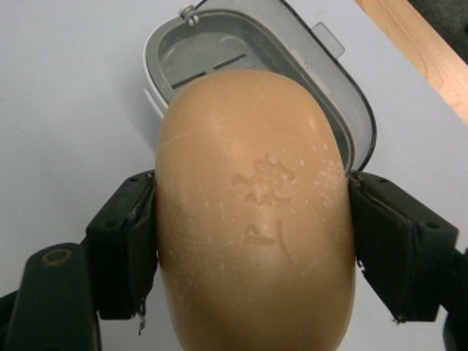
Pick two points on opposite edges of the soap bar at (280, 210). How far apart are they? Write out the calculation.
Real size: about 5.2 cm
Endpoints: (157, 210), (348, 210)
Size in pixels = 348 - 157 = 191 px
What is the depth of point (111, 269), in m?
0.07
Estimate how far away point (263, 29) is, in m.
0.18
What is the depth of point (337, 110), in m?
0.18
